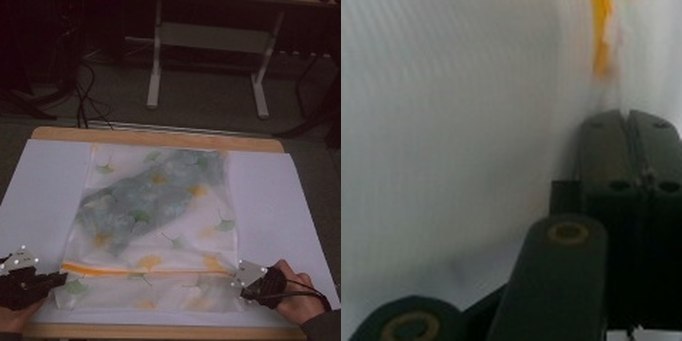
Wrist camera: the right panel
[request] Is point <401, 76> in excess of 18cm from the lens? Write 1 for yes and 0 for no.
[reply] 0
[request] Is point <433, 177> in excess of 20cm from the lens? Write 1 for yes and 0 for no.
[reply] 0
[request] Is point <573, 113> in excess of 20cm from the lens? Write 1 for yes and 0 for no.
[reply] 0
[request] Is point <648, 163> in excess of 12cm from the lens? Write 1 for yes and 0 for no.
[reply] 0
